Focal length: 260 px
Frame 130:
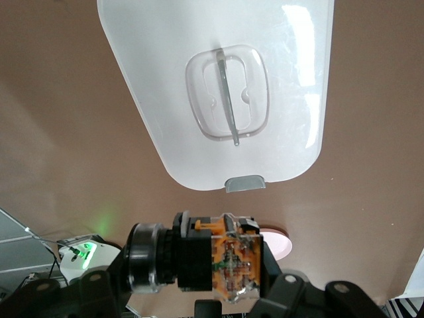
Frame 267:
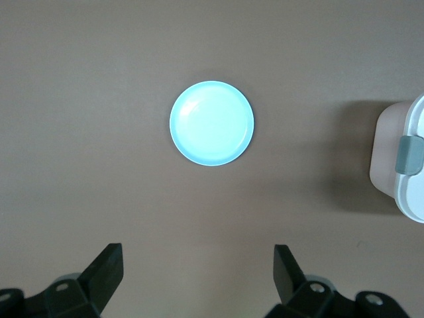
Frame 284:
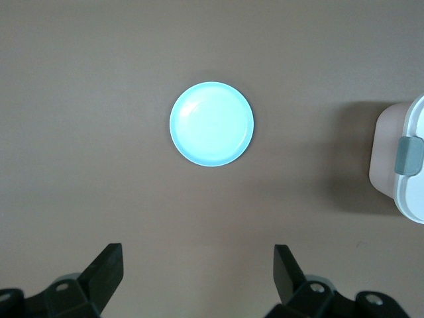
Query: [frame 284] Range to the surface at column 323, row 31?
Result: 545 mm
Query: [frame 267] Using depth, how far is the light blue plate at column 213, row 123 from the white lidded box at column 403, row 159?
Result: 363 mm
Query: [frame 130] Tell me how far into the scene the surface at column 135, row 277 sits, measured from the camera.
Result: 118 mm
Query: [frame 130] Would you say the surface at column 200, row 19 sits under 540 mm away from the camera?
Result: yes
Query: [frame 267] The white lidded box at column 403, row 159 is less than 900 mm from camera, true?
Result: yes
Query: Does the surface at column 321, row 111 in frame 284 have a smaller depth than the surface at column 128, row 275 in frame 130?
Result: no
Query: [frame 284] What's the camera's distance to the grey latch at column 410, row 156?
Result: 422 mm
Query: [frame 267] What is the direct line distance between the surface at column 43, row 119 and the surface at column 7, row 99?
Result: 92 mm
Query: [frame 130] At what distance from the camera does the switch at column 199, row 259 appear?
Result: 118 mm
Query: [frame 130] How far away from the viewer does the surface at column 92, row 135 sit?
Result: 544 mm
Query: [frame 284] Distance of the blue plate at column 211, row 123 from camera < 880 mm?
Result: yes
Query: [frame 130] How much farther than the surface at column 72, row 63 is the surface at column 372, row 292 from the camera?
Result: 619 mm
